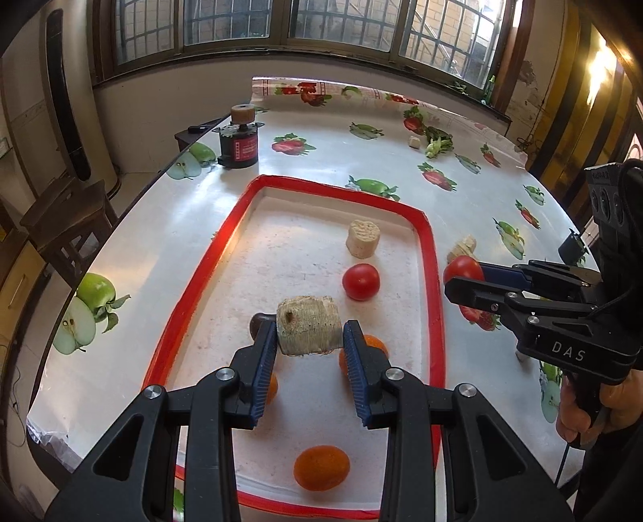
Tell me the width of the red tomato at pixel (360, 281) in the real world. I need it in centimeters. 3.2 centimeters
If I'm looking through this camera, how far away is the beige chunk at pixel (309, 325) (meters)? 0.110 meters
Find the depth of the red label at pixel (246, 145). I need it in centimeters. 31.4 centimeters
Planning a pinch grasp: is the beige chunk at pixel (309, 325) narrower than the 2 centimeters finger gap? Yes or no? No
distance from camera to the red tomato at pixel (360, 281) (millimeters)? 201 millimeters
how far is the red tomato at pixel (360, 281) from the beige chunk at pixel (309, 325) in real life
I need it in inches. 4.0 inches
